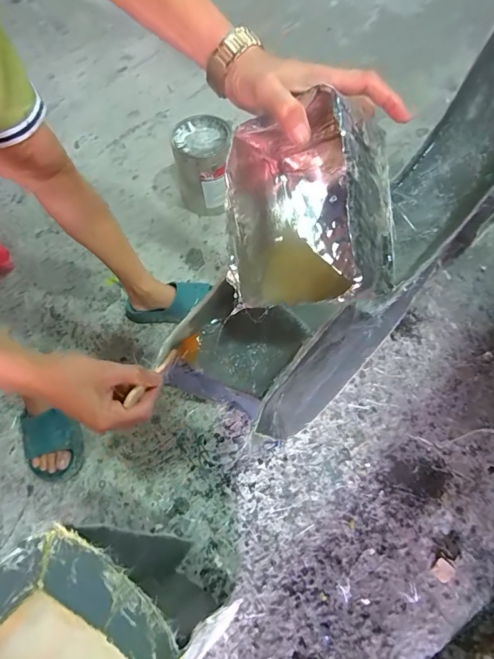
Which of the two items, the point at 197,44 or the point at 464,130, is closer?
the point at 197,44

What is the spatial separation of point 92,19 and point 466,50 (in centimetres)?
144.4

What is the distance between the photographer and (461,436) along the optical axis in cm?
82.2

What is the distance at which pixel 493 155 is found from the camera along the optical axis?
2.257 feet

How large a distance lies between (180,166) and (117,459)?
0.750m

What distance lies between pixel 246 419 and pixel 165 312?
0.321 metres

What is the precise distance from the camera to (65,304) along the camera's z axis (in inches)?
39.08

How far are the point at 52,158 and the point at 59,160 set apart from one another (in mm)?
17

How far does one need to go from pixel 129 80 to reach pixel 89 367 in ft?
4.665

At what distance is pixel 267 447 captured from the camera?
826 mm

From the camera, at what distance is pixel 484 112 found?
0.681 m

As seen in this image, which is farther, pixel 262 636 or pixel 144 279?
pixel 144 279

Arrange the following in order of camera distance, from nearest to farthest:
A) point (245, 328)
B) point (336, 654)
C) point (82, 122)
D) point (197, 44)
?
point (197, 44) < point (245, 328) < point (336, 654) < point (82, 122)

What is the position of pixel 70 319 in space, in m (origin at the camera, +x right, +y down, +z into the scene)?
(-0.449, -0.026, 0.975)

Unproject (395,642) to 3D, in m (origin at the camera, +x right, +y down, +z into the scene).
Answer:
(0.258, 0.543, 0.665)

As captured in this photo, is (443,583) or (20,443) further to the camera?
(20,443)

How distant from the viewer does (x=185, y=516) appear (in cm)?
77.2

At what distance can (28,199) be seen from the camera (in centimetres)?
112.6

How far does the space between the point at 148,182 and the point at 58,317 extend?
0.517m

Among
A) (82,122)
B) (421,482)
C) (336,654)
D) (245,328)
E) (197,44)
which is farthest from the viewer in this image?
(82,122)

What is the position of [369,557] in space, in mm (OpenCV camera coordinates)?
(233, 435, 732)

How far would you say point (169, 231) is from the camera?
43.42 inches

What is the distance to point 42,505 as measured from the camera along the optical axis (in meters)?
0.784
